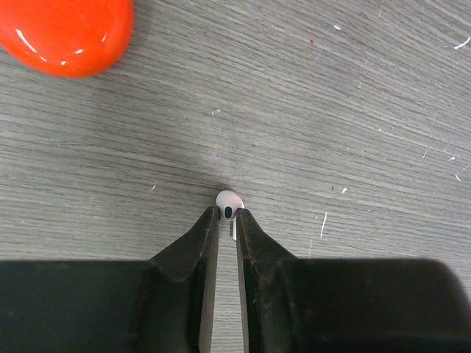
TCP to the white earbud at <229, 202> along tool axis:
0.6 cm.
